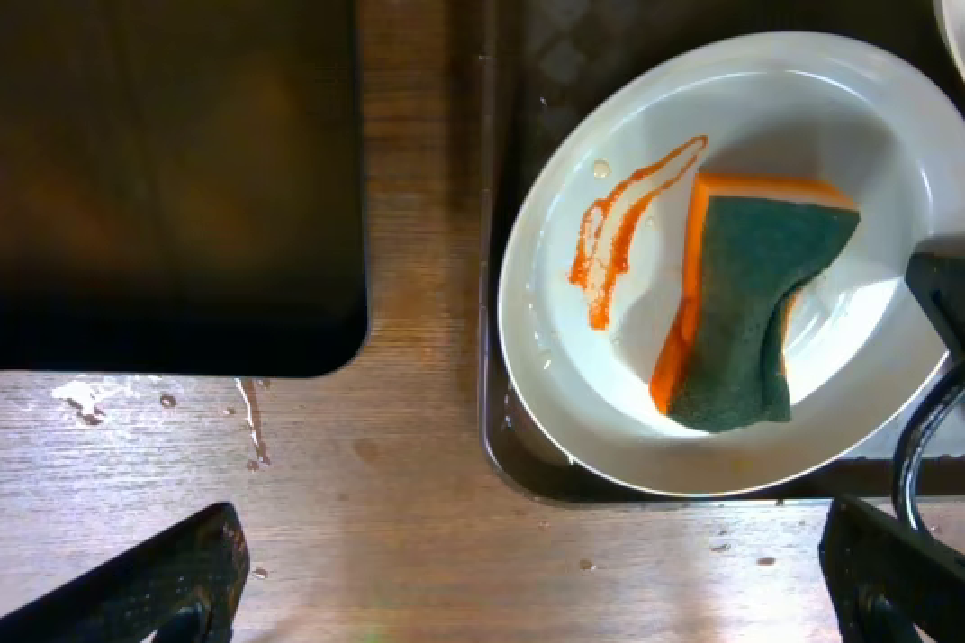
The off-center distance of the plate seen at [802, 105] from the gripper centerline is 9.7 cm to the right.
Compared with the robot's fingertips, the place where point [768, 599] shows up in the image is lower.
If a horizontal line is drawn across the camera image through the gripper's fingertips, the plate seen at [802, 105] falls above it.
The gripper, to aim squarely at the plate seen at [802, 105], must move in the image up.
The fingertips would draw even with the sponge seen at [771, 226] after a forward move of 12.5 cm.
